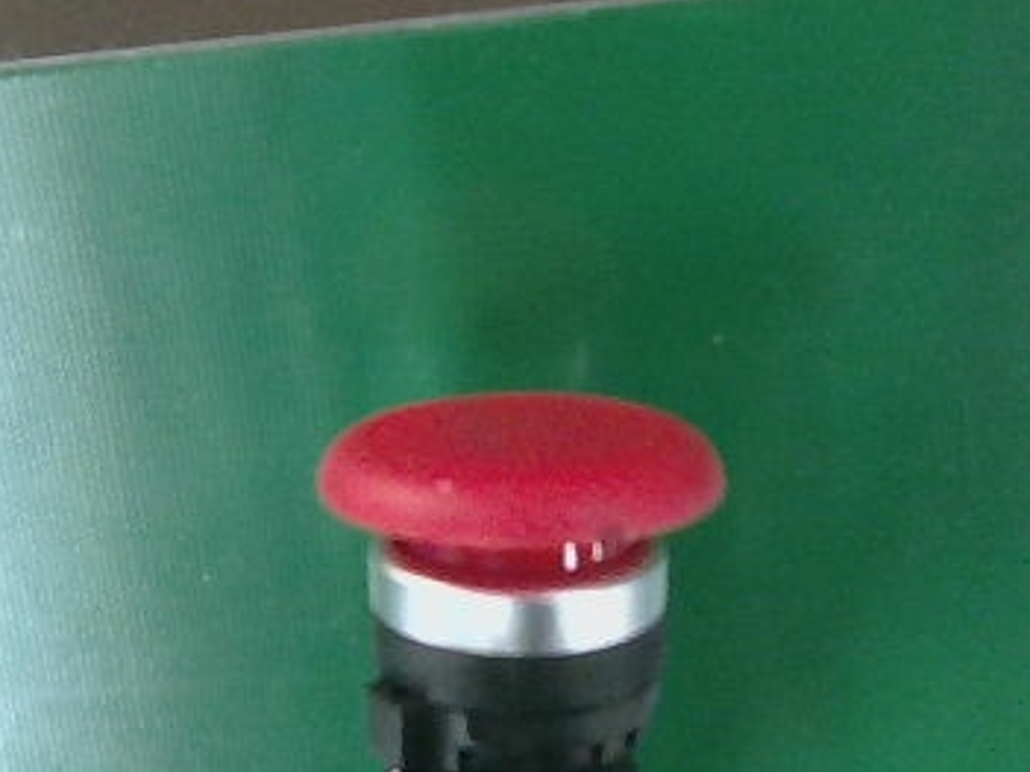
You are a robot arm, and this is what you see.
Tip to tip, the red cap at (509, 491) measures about 1.6 inches.
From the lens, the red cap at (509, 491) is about 5.1 inches away.
